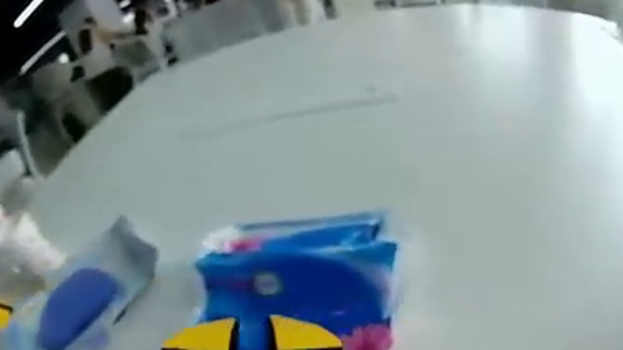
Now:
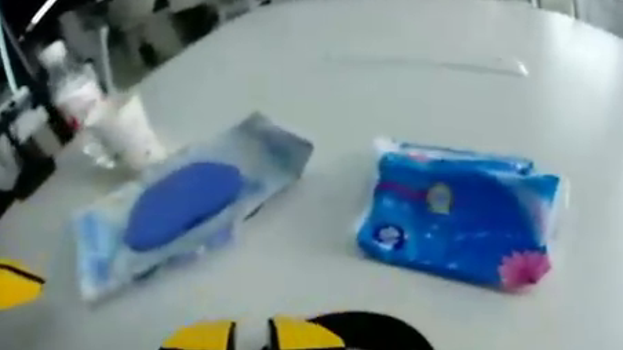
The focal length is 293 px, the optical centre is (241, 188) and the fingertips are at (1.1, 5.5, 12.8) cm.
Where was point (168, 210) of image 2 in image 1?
[65, 315]
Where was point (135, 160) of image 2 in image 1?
[38, 268]
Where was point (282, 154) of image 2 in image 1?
[137, 258]
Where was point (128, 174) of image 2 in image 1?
[37, 281]
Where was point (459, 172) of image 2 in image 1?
[280, 259]
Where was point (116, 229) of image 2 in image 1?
[32, 334]
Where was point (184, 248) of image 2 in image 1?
out of view
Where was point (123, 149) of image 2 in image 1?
[26, 261]
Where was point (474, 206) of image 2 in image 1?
[306, 287]
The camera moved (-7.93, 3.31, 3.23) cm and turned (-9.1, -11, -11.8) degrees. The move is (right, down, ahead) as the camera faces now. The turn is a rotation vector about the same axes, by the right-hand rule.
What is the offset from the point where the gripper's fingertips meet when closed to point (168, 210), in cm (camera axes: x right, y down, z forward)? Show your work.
In image 1: (65, 315)
Lens distortion: too large to triangulate
Depth by eye ≈ 23.2 cm
Right of the camera = (x − centre x) × depth ÷ focal length = (168 − 241) × 23.2 ÷ 293 = -5.8 cm
Down from the camera = (y − centre y) × depth ÷ focal length = (210 − 188) × 23.2 ÷ 293 = 1.7 cm
Offset = (right, down, depth) − fingertips = (-5.8, 1.7, 23.2) − (1.1, 5.5, 12.8) = (-6.9, -3.8, 10.4) cm
Would the fingertips close on that exact spot? no
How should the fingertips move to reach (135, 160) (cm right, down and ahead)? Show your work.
In image 1: (38, 268)
Lens distortion: too large to triangulate
Depth by eye ≈ 29.2 cm
Right of the camera ≈ -11.1 cm
Down from the camera ≈ -2.9 cm
Offset = (right, down, depth) − fingertips = (-11.1, -2.9, 29.2) − (1.1, 5.5, 12.8) = (-12.2, -8.4, 16.4) cm
Would the fingertips close on that exact spot? no
